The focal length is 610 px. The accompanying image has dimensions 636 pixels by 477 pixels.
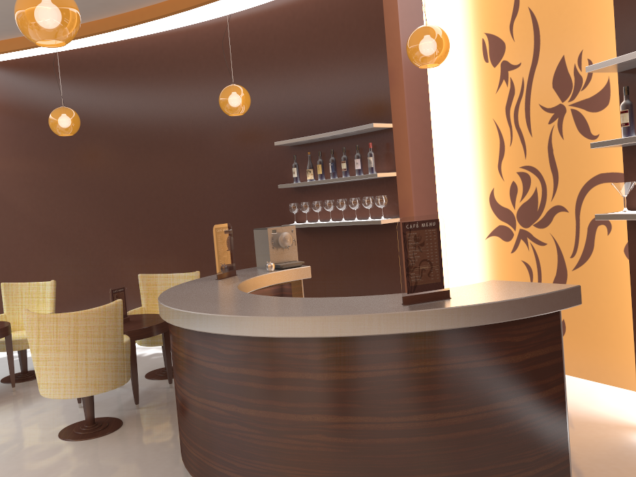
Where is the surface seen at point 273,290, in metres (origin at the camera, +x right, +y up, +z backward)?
(-0.37, -0.43, -5.00)

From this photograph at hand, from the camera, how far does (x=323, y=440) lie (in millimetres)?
2873

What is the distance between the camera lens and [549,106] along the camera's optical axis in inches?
196

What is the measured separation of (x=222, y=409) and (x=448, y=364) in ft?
3.94

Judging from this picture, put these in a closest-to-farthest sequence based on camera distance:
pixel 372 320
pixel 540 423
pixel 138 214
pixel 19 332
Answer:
pixel 372 320 < pixel 540 423 < pixel 19 332 < pixel 138 214

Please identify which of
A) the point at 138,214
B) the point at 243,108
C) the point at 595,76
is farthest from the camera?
the point at 138,214

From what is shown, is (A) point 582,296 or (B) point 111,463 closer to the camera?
(B) point 111,463

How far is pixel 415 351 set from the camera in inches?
110

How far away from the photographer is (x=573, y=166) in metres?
4.86

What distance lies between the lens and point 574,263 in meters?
4.95

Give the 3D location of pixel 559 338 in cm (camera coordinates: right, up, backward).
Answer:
(120, -49, -303)

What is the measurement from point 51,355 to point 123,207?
346cm

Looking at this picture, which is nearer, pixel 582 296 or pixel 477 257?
pixel 582 296

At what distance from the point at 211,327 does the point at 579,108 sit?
342 cm

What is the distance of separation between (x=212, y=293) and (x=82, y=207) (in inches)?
180

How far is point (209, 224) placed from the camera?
281 inches

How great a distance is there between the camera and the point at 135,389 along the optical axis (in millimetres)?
5106

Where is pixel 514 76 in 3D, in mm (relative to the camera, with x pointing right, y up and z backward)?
(1702, 1410, -5266)

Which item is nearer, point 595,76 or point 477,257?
point 595,76

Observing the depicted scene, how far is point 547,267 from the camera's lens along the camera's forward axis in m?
5.18

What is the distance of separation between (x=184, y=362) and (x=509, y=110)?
3.60m

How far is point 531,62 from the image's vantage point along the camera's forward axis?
510 cm

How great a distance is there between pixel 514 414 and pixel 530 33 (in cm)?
346
